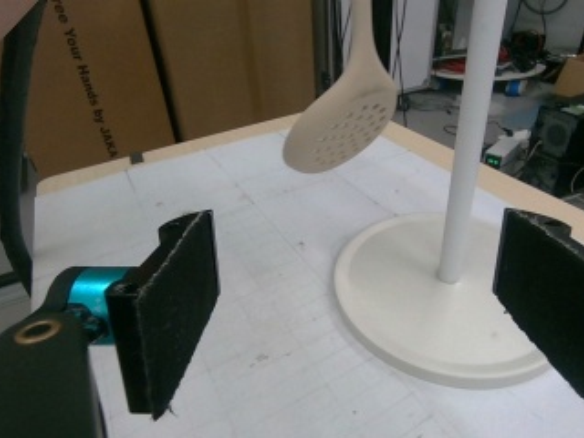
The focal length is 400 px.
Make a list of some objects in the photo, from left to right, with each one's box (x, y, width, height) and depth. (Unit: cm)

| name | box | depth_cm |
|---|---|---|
| brown cardboard box | [26, 0, 147, 179] | 171.0 |
| brown cardboard box | [146, 0, 170, 141] | 194.6 |
| beige slotted spoon | [283, 0, 113, 173] | 25.5 |
| white round-base stand | [336, 214, 213, 175] | 35.2 |

